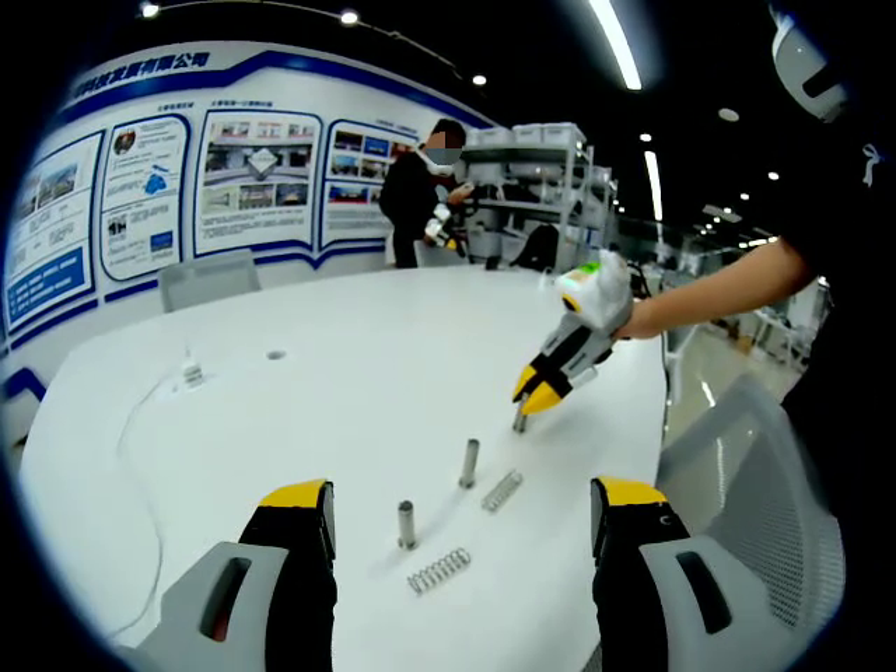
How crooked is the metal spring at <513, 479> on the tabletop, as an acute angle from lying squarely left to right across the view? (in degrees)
49 deg
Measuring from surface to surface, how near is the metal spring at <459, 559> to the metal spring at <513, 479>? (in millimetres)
55 millimeters
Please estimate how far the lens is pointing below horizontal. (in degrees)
22 deg
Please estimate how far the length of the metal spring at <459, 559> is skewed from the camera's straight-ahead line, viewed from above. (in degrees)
49 deg
